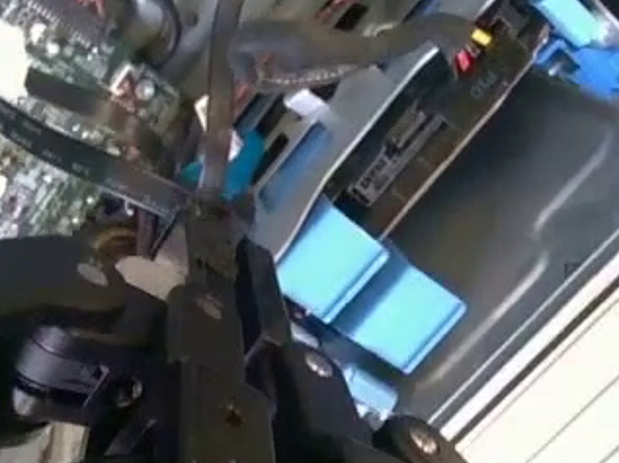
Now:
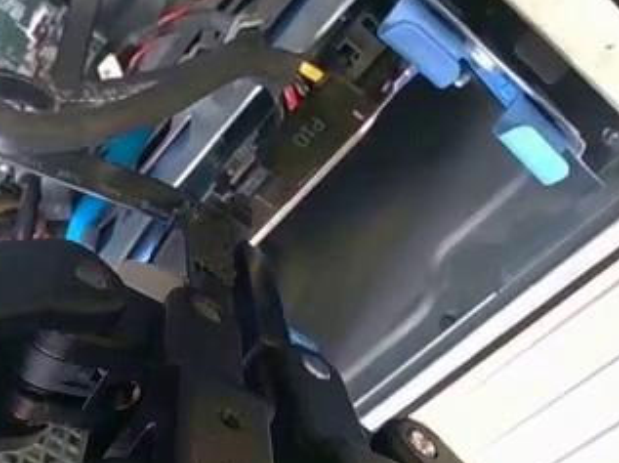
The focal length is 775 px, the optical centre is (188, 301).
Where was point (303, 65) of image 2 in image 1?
[476, 31]
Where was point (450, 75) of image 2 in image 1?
[587, 35]
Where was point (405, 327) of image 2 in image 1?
[526, 282]
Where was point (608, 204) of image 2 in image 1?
out of view
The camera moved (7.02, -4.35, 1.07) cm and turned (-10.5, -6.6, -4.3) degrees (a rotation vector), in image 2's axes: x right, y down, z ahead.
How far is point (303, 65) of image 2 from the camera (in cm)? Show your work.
Same point in image 1: (476, 31)
Lens distortion: small
Corrected for the turn = (476, 31) rotated by (10.5, 6.6, 4.3) degrees = (643, -132)
Disparity in x = 643 − 303 = 340 px
Pixels from centre = 643 − 188 = 455 px
Depth = (focal length × move right − pixels from centre × move ahead) / disparity = (775 × 7.02 − 455 × 1.07) / 340 = (5440.5 − 486.85) / 340 = 4953.65 / 340 = 14.6 cm
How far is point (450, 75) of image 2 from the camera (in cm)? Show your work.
Same point in image 1: (587, 35)
Lens distortion: small
Corrected for the turn = (587, 35) rotated by (10.5, 6.6, 4.3) degrees = (778, -124)
Disparity in x = 778 − 450 = 328 px
Pixels from centre = 778 − 188 = 590 px
Depth = (focal length × move right − pixels from centre × move ahead) / disparity = (775 × 7.02 − 590 × 1.07) / 328 = (5440.5 − 631.3) / 328 = 4809.2 / 328 = 14.7 cm
